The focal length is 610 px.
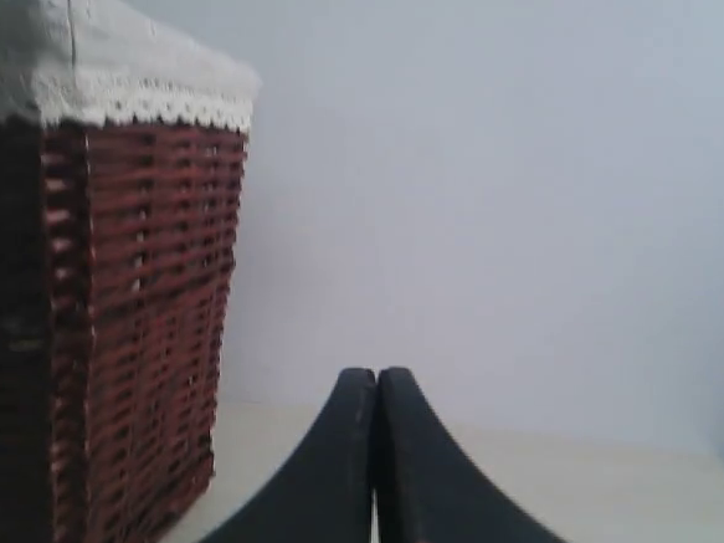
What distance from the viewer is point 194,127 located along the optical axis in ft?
1.192

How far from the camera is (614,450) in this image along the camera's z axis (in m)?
0.724

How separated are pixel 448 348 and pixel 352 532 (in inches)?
25.25

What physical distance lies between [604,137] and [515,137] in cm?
9.3

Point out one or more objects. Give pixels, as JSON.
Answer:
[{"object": "basket", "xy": [139, 327]}]

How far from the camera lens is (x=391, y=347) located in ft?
2.282

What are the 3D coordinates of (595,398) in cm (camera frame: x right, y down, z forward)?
(27.6, 14.9, 73.3)

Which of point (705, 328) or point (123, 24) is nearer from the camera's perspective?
point (123, 24)

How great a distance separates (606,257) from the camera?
2.216 feet

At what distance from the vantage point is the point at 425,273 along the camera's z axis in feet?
2.197

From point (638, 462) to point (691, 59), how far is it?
1.444 feet

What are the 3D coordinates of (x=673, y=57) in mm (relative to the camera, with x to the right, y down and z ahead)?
(313, -215, 604)

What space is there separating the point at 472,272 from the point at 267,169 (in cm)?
24.7

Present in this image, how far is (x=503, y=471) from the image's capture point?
63.6cm

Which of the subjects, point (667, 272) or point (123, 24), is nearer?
point (123, 24)

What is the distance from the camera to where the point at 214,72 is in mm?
370

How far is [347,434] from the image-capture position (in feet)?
0.297

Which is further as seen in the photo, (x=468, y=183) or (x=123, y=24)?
(x=468, y=183)
